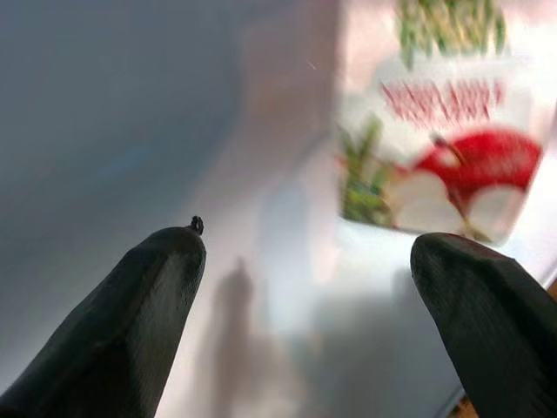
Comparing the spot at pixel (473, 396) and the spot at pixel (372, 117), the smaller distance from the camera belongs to the spot at pixel (473, 396).
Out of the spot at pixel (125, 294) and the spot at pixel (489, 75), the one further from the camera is the spot at pixel (489, 75).
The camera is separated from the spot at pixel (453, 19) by 92 mm.
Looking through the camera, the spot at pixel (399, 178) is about 115 mm away.
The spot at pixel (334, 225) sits 154 mm from the camera.
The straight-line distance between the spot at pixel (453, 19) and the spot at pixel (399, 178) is 47 mm.
